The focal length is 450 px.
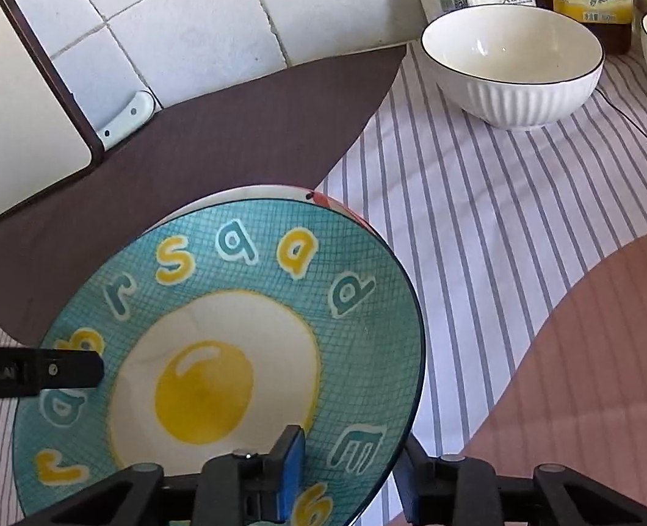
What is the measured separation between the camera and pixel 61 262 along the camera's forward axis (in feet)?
1.18

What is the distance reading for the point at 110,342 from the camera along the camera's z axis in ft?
0.68

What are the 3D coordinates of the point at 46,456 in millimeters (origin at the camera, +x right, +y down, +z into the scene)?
(-121, 77, 156)

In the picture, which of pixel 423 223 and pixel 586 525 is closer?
pixel 586 525

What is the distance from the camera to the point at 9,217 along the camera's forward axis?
1.548 ft

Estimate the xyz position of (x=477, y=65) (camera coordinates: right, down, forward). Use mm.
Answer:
(103, -141, 284)

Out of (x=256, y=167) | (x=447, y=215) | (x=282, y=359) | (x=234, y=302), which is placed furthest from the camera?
(x=256, y=167)

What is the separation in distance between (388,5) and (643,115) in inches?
9.24

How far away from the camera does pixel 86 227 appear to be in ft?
1.22

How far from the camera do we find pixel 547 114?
0.23m

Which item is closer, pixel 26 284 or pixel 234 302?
pixel 234 302

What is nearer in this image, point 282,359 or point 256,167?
point 282,359

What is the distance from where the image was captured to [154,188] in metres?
0.36

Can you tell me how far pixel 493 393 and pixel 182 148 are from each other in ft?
1.07

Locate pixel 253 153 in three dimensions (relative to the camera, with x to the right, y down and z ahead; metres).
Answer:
(-0.054, -0.085, 0.343)

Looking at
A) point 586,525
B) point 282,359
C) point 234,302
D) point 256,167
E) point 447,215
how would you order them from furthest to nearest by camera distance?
point 256,167 → point 447,215 → point 234,302 → point 282,359 → point 586,525

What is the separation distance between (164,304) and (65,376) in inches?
2.47

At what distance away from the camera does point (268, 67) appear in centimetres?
42.3

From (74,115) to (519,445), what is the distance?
1.505 ft

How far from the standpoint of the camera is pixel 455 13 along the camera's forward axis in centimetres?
28.0

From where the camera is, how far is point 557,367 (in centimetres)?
18.2

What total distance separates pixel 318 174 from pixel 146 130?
0.765 feet

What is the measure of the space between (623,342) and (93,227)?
1.312 feet
